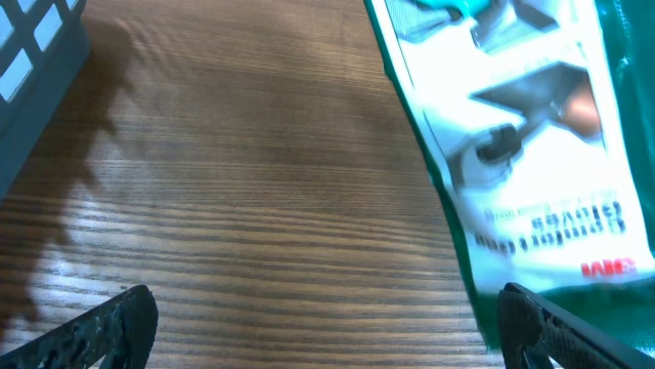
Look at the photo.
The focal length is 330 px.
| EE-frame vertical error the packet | 5.6 cm up |
